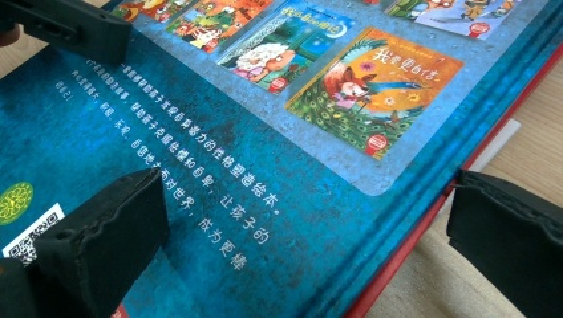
quick check: the spot at pixel 193,39 or the spot at pixel 511,248 closer to cam?
=> The spot at pixel 511,248.
the spot at pixel 316,137 vs the spot at pixel 534,223, which is further away
=> The spot at pixel 316,137.
The spot at pixel 553,146 is less than 70 millimetres from camera, true?
=> No.
The spot at pixel 553,146 and the spot at pixel 534,223: distance?
=> 97 millimetres.
Which is farther out, the spot at pixel 45,149 or the spot at pixel 325,247?
=> The spot at pixel 45,149.
